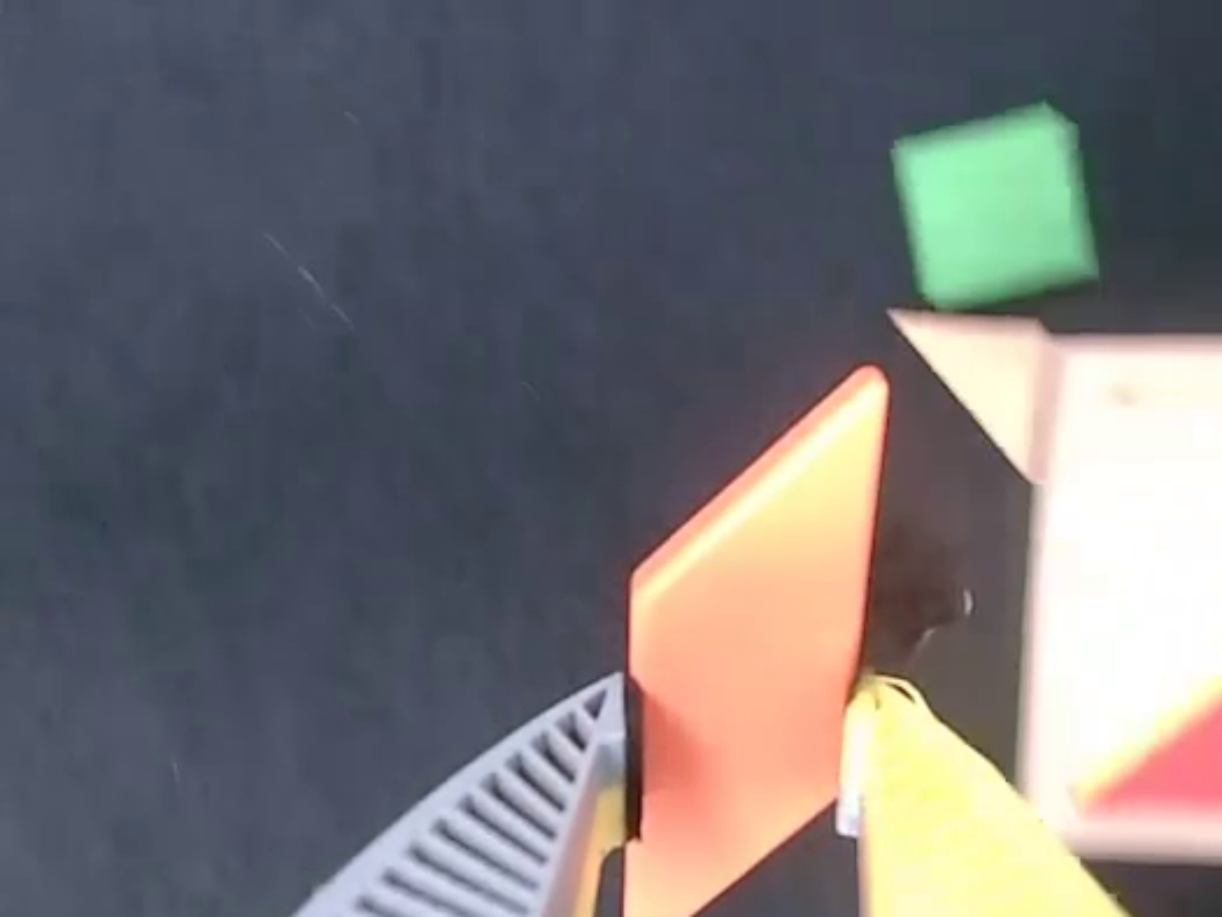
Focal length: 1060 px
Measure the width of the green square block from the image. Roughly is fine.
38 mm, roughly.
